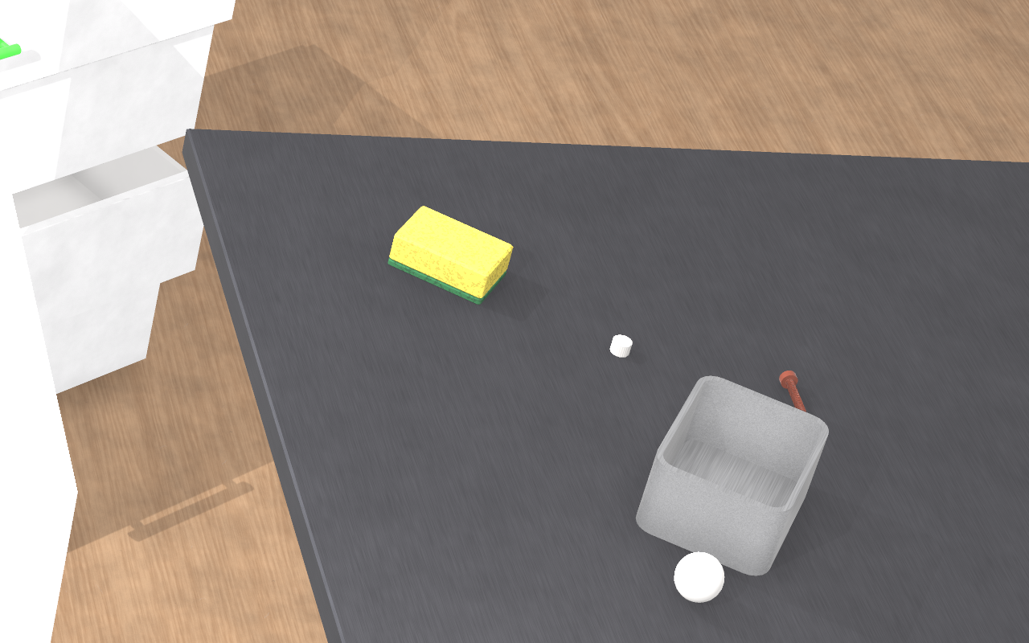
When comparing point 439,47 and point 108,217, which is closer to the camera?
point 108,217

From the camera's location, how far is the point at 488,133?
4.21m

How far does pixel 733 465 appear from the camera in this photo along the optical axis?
8.296ft

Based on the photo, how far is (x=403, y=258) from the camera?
2644mm

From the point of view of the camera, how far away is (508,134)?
4.22 meters

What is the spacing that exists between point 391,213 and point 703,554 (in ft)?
1.71

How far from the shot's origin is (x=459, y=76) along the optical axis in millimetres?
4311

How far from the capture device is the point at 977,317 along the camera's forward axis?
279.8cm

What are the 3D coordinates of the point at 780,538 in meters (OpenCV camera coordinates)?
(0.213, 0.175, 2.413)

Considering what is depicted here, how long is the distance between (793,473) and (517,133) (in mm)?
1755

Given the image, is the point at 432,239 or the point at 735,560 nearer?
the point at 735,560

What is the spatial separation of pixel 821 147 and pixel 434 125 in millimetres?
589

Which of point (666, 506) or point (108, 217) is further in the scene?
point (108, 217)

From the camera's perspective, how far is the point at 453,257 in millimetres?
2626

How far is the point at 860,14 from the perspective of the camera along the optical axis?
15.512 feet

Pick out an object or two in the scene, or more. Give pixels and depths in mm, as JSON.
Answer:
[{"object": "sponge", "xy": [450, 255], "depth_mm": 2628}, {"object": "bin", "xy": [731, 475], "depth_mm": 2517}]

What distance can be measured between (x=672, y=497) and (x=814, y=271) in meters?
0.46

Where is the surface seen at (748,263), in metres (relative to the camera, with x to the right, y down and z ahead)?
(0.216, -0.054, 2.785)
